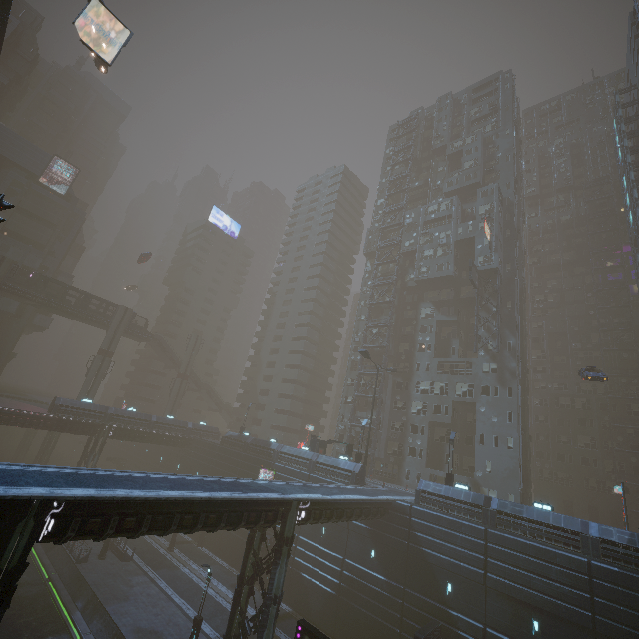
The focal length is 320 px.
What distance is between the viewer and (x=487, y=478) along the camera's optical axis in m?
37.3

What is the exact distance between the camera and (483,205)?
1922 inches

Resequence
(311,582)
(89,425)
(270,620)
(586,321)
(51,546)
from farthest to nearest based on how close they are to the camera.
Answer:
(586,321), (89,425), (51,546), (311,582), (270,620)

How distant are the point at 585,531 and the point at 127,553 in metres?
42.9

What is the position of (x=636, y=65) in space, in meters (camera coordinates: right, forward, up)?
(45.30, 45.66, 36.31)

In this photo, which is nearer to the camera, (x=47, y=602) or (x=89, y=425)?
(x=47, y=602)

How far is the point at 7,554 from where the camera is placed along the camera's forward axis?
34.7ft

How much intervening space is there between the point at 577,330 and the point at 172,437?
72.2 metres

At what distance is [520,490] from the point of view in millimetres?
36094

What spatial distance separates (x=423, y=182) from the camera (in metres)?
62.5

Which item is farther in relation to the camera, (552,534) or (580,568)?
(552,534)

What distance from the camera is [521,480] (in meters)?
35.5

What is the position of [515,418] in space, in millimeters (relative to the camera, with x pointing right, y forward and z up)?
(23315, 37969, -11806)

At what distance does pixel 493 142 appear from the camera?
184 feet

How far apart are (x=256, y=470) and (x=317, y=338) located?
106ft

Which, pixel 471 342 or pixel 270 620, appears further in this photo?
pixel 471 342

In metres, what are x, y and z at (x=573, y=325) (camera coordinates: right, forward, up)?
(47.12, 59.25, -1.20)

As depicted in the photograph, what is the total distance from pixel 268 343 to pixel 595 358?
6222 cm

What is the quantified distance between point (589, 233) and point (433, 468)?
56.2 meters

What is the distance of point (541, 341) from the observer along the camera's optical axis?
61.3m

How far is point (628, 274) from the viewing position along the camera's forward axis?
57156 millimetres

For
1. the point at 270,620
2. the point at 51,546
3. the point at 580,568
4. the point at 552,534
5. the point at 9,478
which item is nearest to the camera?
the point at 9,478

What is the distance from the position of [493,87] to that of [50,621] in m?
93.7
